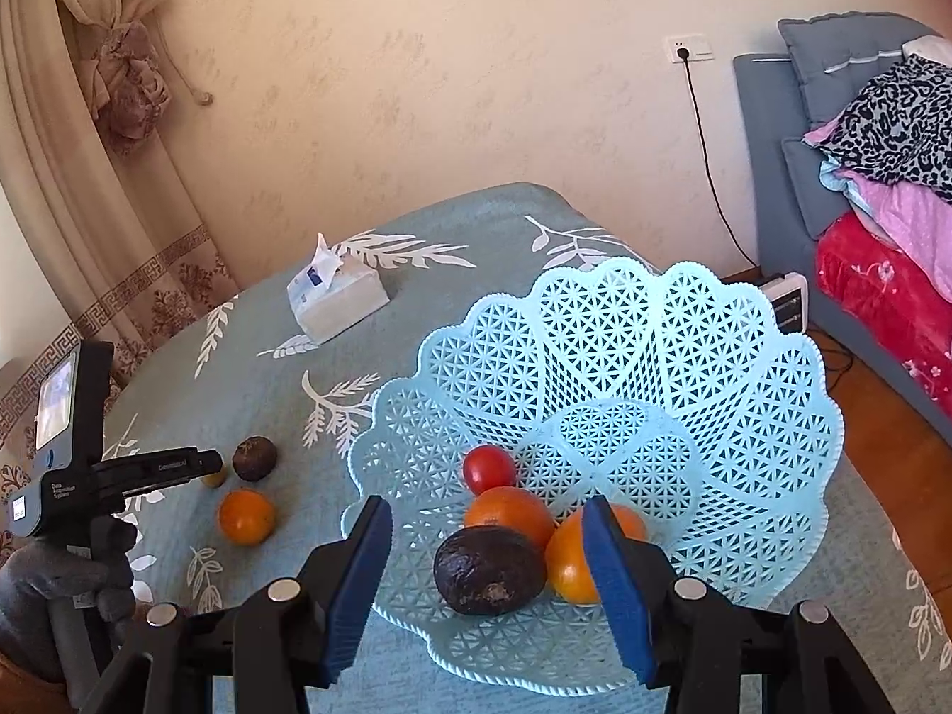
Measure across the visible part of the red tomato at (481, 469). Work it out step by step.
Actual size ≈ 2.6 cm
Endpoints: (462, 475), (513, 461)
Size in pixels = √((513 − 462)² + (475 − 461)²) = 53 px
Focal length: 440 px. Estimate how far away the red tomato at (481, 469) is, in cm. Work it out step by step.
Depth = focal length × actual size ÷ size in pixels = 440 × 2.6 ÷ 53 = 21.6 cm
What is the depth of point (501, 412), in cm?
25.2
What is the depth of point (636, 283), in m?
0.227
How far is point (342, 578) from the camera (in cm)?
8.2
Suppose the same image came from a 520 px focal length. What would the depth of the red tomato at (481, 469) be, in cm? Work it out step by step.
Depth = focal length × actual size ÷ size in pixels = 520 × 2.6 ÷ 53 = 25.5 cm
